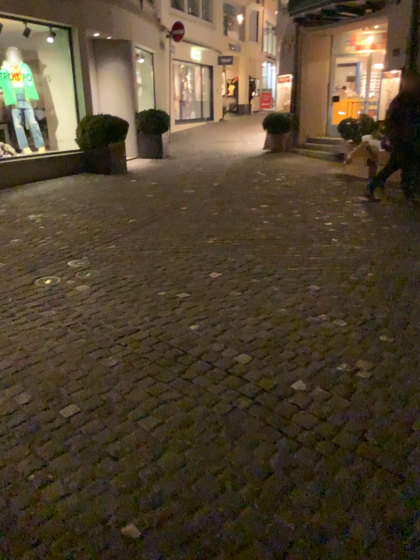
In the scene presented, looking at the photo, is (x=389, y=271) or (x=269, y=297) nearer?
(x=269, y=297)

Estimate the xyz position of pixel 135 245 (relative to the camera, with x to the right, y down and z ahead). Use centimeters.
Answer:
(-76, -30, 475)

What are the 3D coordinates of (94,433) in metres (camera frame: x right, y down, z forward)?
(-0.50, 0.70, 2.02)

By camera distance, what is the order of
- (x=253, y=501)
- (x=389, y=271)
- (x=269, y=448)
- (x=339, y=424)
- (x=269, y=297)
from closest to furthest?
(x=253, y=501) < (x=269, y=448) < (x=339, y=424) < (x=269, y=297) < (x=389, y=271)

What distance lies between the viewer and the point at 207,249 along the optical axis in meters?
4.58

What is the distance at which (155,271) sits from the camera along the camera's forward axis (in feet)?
13.1

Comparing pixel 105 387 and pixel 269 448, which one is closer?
pixel 269 448

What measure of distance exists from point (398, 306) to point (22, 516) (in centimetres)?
267

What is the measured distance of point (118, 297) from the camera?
347 cm

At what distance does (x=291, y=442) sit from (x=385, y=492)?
41cm

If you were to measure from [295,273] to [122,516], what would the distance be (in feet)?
8.77

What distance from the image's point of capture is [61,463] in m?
1.84

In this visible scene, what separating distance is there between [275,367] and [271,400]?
0.30 metres

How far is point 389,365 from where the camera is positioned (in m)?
2.55

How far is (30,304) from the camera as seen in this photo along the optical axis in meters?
3.39

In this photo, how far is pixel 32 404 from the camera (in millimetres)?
2229

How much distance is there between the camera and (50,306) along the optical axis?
3340 mm

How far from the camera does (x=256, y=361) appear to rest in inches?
102

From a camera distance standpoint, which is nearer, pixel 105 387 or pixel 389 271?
pixel 105 387

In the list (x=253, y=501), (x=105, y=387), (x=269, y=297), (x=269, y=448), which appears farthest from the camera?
(x=269, y=297)

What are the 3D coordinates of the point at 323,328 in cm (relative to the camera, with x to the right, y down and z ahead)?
(74, 35, 296)

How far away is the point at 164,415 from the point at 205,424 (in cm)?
20

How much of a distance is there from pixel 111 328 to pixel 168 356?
54 centimetres
